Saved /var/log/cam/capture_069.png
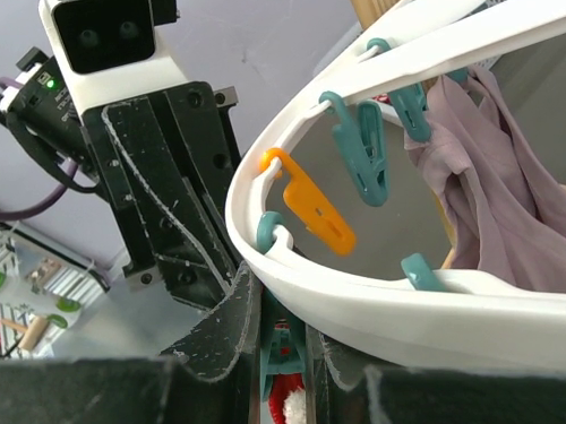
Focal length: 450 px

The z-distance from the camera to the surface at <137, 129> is 0.202 m.
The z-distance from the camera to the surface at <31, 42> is 0.748 m.
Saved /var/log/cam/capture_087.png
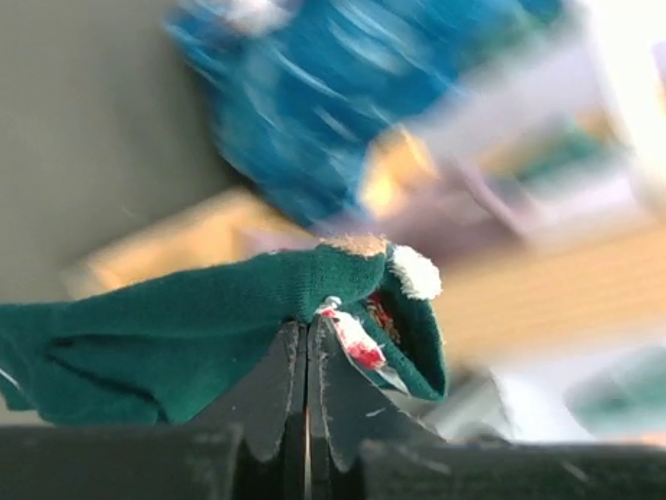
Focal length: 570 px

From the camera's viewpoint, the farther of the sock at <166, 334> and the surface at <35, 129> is the surface at <35, 129>.
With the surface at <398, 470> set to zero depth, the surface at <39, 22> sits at 0.471 m.
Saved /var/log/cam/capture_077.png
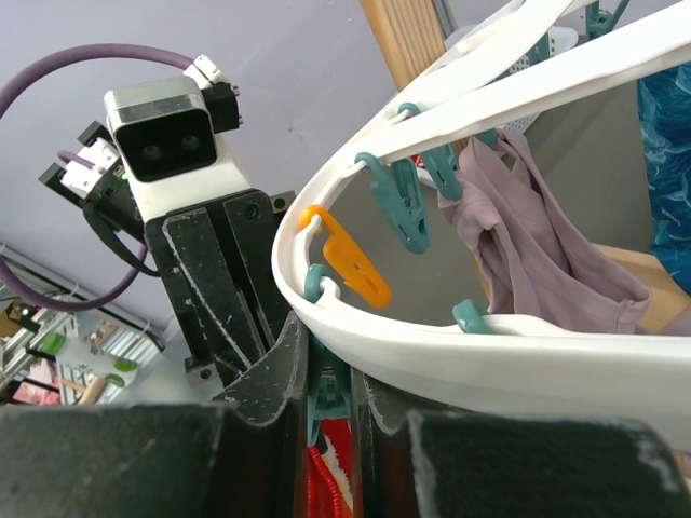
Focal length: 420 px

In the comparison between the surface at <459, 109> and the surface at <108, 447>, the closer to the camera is the surface at <108, 447>.
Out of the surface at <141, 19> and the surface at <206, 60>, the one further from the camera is the surface at <141, 19>.
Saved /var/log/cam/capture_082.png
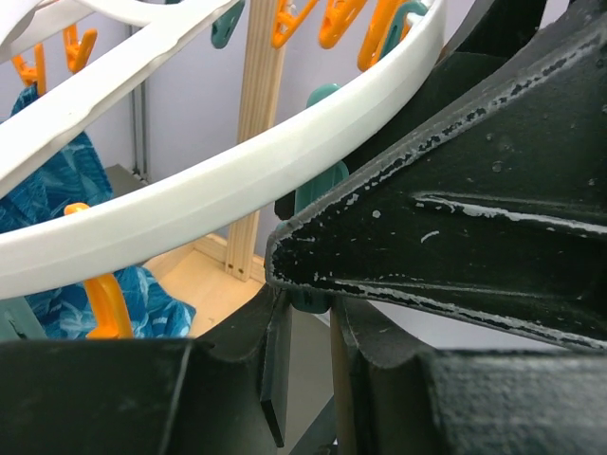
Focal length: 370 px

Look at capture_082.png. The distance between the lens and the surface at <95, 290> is 0.095 m.
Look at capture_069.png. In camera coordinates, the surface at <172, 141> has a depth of 0.214 m.
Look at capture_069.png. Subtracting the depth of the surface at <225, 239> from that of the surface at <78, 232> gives 0.717 m.
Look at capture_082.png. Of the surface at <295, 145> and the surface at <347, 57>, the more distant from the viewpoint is the surface at <347, 57>.
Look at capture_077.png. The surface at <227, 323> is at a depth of 0.189 m.
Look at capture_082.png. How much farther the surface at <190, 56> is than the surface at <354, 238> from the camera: 0.584 m.
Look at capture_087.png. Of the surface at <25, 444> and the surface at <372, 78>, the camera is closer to the surface at <25, 444>.
